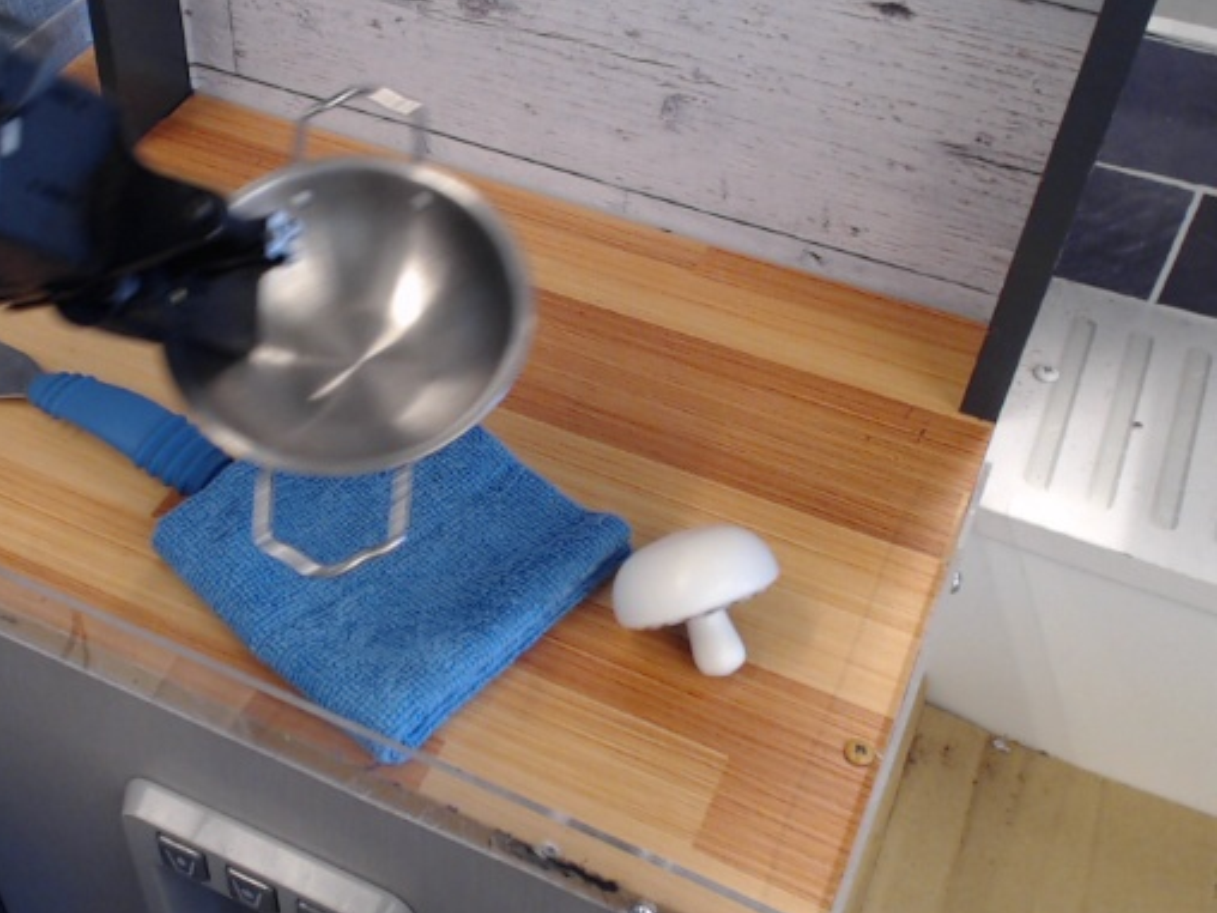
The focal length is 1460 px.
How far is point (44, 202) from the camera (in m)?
0.337
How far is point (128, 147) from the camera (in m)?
0.352
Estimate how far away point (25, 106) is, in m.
0.334
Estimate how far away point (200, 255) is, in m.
0.356
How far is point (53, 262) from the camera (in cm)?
34.0
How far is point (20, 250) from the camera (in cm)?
33.2
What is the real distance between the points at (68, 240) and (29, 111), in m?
0.031
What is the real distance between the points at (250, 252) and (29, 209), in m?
0.051
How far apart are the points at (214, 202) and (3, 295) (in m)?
0.098
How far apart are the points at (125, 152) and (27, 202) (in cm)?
3.0
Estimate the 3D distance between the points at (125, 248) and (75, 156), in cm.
2.5
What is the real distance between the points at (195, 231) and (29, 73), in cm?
5.4
